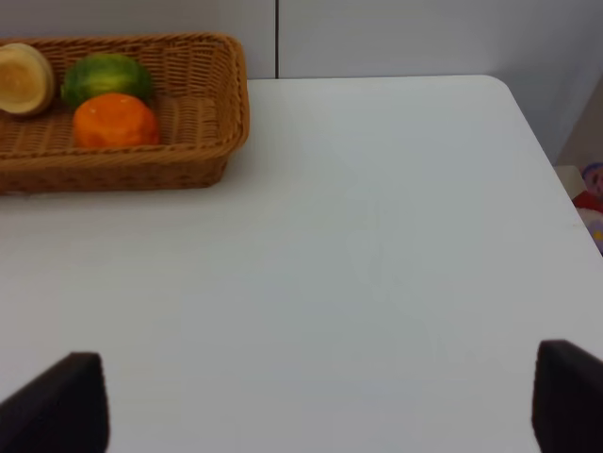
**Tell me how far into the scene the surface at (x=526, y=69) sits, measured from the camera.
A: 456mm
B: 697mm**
B

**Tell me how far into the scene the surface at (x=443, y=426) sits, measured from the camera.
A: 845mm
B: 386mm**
B

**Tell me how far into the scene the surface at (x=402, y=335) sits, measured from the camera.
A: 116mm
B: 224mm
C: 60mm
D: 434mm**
D

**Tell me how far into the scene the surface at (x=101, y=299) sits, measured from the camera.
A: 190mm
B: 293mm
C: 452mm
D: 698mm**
C

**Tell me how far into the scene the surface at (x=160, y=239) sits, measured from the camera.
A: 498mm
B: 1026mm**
A

